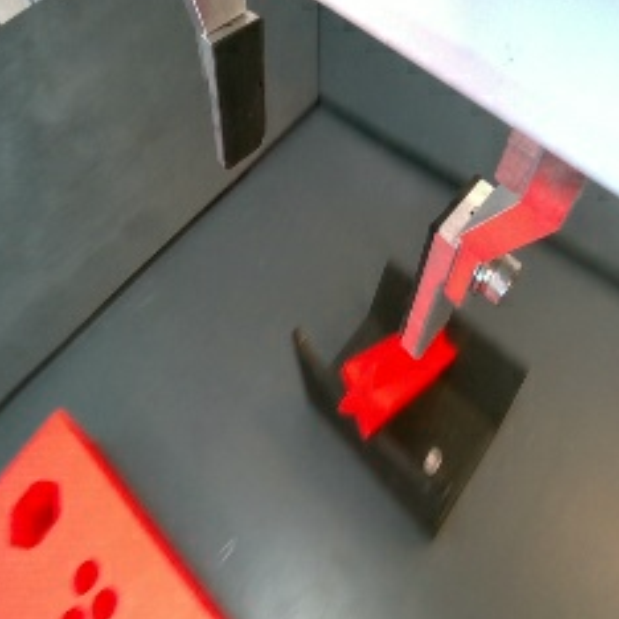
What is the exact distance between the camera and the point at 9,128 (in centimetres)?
37.0

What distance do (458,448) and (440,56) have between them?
0.26 m

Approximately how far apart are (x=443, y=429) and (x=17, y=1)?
0.62 meters

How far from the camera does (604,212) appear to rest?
0.34 meters

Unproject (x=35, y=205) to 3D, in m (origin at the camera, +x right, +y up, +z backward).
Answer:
(-0.260, 0.074, -0.380)

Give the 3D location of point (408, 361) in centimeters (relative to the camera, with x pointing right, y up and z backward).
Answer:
(6.4, -2.5, -27.3)

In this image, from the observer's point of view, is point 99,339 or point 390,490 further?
point 99,339

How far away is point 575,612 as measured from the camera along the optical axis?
251 millimetres

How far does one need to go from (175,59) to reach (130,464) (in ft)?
1.01

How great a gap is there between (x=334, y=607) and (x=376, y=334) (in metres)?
0.16

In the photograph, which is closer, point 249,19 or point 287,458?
point 249,19

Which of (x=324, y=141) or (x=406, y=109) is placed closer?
(x=406, y=109)

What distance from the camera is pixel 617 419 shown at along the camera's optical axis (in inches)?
11.74

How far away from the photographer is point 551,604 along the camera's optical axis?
0.25m

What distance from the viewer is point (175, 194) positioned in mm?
434

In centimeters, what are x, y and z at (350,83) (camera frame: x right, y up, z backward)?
(4.7, 19.6, -47.9)

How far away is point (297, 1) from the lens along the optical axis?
48.7 centimetres

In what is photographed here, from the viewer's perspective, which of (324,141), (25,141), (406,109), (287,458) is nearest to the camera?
(287,458)

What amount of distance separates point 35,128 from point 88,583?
310mm

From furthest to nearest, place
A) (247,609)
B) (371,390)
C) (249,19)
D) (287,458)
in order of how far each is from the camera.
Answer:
(287,458) → (247,609) → (371,390) → (249,19)

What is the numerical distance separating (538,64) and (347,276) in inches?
12.69

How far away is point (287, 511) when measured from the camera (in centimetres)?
30.0

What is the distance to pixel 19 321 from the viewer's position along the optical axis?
37.6cm
